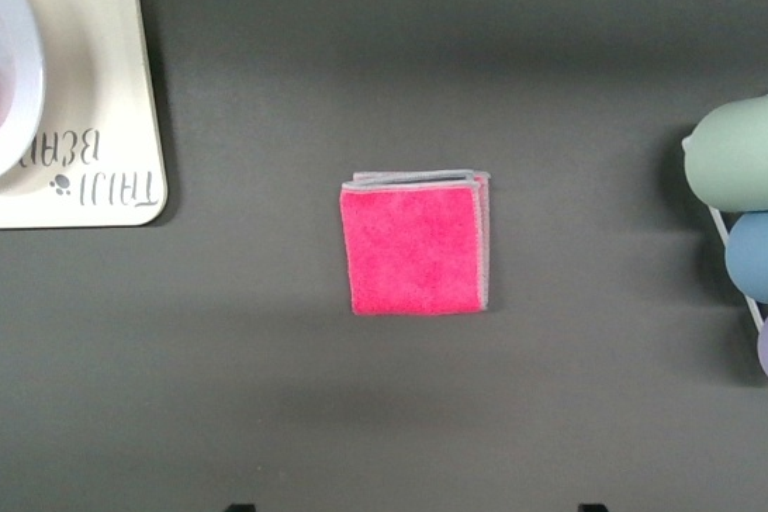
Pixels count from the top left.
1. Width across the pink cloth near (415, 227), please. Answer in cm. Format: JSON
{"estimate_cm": 12.2}
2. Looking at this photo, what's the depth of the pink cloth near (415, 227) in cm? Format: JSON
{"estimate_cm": 46.8}
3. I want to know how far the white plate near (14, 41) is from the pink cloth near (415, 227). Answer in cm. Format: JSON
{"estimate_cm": 38.8}
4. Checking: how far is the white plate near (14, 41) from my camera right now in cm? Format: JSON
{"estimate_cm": 47.4}
